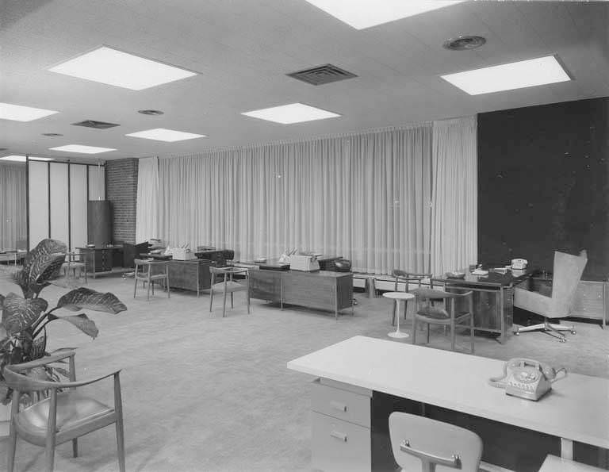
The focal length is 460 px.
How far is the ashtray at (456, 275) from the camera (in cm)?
581.4
